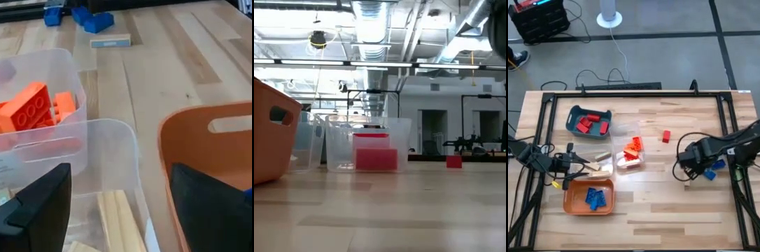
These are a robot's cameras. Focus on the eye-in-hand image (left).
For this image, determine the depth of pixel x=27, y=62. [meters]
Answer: about 0.31 meters
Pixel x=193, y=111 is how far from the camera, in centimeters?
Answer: about 21 centimeters
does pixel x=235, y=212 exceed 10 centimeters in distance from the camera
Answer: no
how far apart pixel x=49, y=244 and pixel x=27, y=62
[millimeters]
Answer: about 281 millimeters
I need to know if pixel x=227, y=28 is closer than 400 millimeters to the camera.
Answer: no
